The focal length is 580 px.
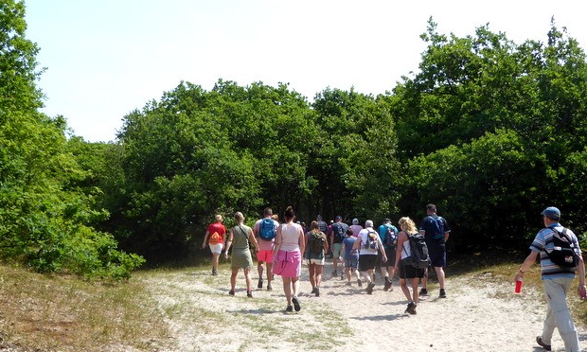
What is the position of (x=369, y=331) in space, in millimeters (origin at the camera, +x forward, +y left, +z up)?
(9675, -1280, -2617)

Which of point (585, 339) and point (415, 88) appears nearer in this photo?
point (585, 339)

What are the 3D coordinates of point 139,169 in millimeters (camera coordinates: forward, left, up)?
(28626, 7426, 288)

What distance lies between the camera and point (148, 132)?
96.3 feet

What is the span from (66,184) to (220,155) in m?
8.08

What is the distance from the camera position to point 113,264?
45.1 feet

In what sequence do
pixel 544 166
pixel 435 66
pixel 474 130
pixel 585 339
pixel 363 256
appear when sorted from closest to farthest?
pixel 585 339 → pixel 363 256 → pixel 544 166 → pixel 474 130 → pixel 435 66

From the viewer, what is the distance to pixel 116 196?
28.5 meters

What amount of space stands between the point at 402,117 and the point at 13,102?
63.1ft

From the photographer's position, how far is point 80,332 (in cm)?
741

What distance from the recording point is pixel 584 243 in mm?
10458

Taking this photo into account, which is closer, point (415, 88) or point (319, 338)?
point (319, 338)

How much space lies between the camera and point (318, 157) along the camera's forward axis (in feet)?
117

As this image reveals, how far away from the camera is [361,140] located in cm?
2843

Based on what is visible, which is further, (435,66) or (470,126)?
(435,66)

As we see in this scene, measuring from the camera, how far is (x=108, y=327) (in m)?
7.81

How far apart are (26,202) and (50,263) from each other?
163cm

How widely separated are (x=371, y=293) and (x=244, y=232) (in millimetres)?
3610

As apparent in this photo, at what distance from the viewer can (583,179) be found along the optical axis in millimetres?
17695

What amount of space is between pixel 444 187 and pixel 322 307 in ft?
29.6

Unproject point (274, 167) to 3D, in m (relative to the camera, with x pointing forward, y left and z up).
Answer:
(32.81, 1.08, 0.50)

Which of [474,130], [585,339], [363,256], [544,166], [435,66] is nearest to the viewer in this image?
[585,339]

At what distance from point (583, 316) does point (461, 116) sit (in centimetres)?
1571
